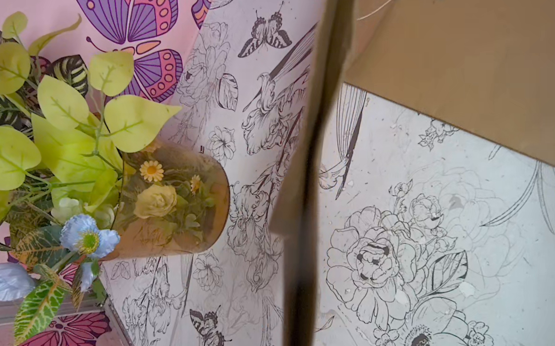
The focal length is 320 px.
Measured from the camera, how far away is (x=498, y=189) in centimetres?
27.1

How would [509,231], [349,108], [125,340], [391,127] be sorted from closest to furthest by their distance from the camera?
1. [509,231]
2. [391,127]
3. [349,108]
4. [125,340]

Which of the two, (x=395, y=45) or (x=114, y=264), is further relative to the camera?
(x=114, y=264)

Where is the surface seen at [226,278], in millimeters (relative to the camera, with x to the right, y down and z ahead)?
(-70, 138, 433)

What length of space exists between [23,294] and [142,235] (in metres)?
0.116

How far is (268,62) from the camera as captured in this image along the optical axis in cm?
45.8

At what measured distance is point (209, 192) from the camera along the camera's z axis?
1.388 feet

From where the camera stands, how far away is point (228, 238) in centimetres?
44.5

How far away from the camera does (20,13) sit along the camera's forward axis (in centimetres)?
35.1

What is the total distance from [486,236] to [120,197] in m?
0.349

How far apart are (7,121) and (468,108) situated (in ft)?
1.548

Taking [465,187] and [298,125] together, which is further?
[298,125]

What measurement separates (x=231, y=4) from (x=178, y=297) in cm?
44.2

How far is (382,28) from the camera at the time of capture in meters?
0.362

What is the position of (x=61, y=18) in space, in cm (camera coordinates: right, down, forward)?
(-29.9, -20.0, 46.0)

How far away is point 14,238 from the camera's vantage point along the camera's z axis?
1.103 ft

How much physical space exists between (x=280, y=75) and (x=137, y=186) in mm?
228

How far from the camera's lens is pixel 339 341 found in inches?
12.86

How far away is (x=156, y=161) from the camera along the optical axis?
0.368 meters

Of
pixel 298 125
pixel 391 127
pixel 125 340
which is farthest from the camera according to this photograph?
pixel 125 340

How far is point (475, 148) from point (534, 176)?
5.0 centimetres

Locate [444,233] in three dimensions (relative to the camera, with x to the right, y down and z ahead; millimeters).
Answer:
(156, 53, 289)

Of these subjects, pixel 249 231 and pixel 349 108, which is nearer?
pixel 349 108
